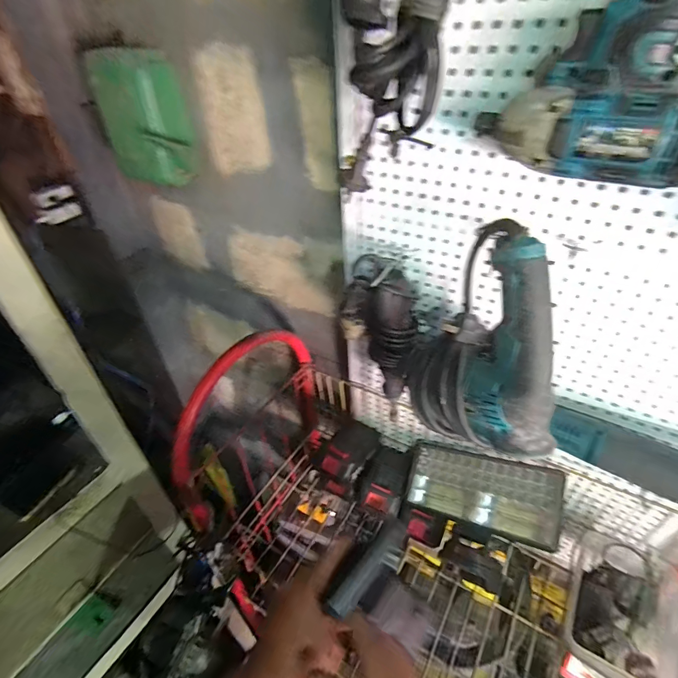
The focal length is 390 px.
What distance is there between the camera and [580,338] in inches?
16.78

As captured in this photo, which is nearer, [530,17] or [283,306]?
[530,17]

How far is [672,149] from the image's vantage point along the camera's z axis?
0.803 feet

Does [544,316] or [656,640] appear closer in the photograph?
[544,316]

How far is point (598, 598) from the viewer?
0.486 meters

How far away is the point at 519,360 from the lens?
0.327m

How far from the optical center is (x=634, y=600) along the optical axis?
0.482m

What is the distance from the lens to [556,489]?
0.524 m

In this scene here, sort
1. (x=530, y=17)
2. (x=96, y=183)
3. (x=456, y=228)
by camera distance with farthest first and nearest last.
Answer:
1. (x=96, y=183)
2. (x=456, y=228)
3. (x=530, y=17)

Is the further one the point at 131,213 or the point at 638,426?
the point at 131,213

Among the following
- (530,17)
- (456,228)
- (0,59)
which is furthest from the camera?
(0,59)

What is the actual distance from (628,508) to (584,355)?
279 mm

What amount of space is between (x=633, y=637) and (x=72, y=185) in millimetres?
1049

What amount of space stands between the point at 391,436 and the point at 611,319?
414mm

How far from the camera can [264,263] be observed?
0.673 metres

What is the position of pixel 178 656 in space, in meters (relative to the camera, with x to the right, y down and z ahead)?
(-0.333, 0.659, 0.804)

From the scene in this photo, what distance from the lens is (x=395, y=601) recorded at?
434mm

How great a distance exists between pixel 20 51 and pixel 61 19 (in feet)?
0.323

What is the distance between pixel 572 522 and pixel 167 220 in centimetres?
86.8

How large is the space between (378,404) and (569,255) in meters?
0.398

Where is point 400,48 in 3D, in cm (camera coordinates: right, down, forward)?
(4.5, -21.0, 28.1)

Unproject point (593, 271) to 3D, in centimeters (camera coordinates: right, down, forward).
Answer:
(24.9, -6.6, 38.0)

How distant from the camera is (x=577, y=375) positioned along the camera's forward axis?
1.496 ft
